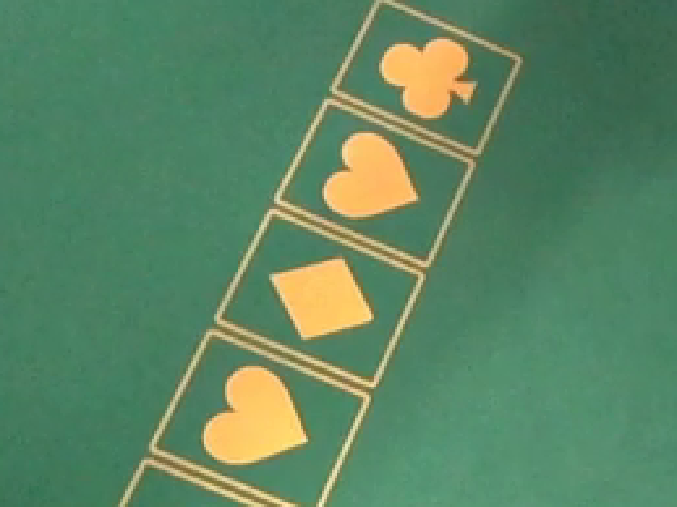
the spot at (497, 100) depth = 370 millimetres
sensor-to-spot at (307, 129) distance = 365 millimetres
distance camera to the spot at (411, 139) = 364 millimetres
the spot at (309, 35) depth value = 378 millimetres
the spot at (411, 312) distance from lens = 340 millimetres
the spot at (116, 1) depth from viewpoint = 382 millimetres
camera depth of the spot at (665, 108) = 370 millimetres
the spot at (497, 100) to the spot at (309, 35) dist = 69 millimetres
